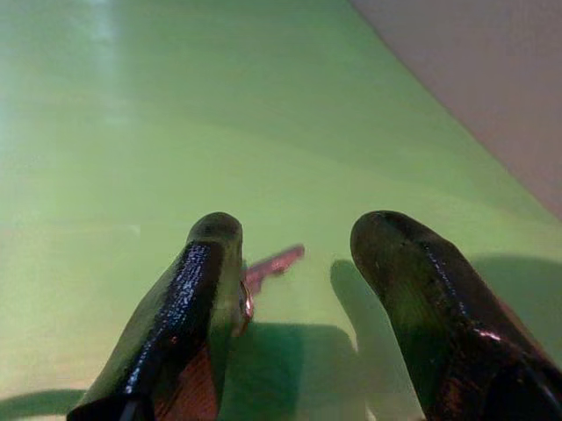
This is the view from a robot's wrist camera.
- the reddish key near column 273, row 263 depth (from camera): 12 cm
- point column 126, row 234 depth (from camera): 12 cm
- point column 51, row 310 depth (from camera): 10 cm
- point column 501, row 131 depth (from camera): 22 cm
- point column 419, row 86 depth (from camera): 24 cm
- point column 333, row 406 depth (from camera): 9 cm
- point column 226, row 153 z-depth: 15 cm
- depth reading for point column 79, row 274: 11 cm
